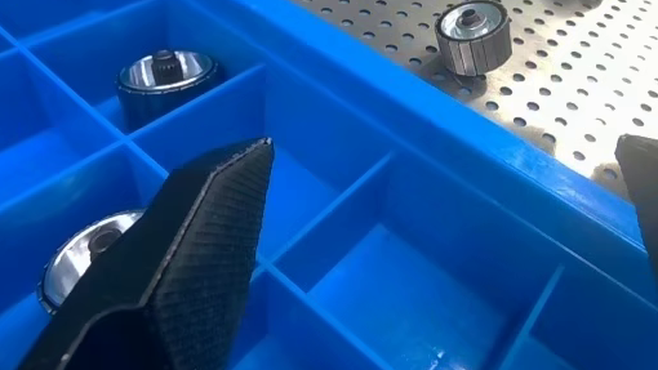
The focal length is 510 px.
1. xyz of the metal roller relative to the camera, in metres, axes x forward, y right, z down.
(0.244, 0.041, -0.040)
